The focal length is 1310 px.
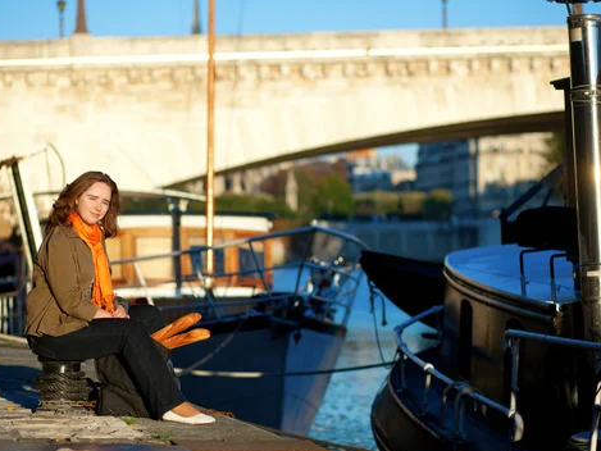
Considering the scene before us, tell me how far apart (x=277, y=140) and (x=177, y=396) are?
22735 millimetres

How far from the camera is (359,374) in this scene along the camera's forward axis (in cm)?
2437

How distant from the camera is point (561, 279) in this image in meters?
9.72

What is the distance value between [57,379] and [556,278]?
4.46 meters

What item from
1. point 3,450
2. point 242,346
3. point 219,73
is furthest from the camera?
point 219,73

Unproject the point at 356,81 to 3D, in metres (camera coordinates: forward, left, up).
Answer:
(28.64, -1.23, 3.15)

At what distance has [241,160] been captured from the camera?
96.0 ft

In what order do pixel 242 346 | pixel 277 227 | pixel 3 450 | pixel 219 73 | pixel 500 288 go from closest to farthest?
1. pixel 3 450
2. pixel 500 288
3. pixel 242 346
4. pixel 219 73
5. pixel 277 227

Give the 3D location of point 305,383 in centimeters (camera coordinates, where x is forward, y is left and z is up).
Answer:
(1641, -6, -198)

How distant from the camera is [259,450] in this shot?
5.84 meters

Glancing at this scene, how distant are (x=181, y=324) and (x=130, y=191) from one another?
40.1 feet

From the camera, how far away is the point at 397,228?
7774 centimetres

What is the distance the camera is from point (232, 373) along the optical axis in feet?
50.7

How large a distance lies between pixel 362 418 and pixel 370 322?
15605 mm

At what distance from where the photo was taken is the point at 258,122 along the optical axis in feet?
94.0

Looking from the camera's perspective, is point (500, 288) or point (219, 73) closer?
point (500, 288)

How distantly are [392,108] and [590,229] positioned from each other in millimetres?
20677

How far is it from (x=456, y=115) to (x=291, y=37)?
3968 millimetres

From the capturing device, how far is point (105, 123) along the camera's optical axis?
28685mm

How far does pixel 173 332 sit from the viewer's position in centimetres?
670

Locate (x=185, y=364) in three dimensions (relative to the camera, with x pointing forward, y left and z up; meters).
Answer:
(15.75, 1.39, -1.67)

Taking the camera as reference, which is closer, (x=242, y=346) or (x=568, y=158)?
(x=568, y=158)

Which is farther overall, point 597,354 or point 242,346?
point 242,346
